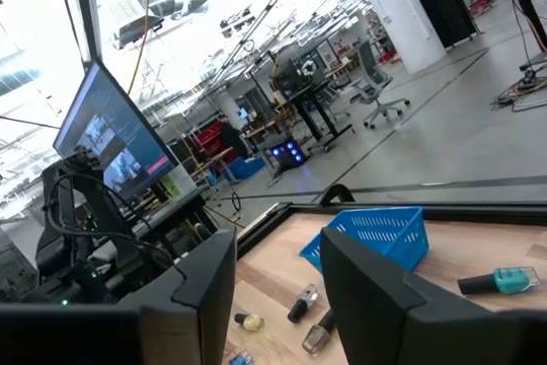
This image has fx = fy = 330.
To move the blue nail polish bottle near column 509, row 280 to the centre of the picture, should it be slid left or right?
left
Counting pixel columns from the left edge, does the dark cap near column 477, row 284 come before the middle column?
no
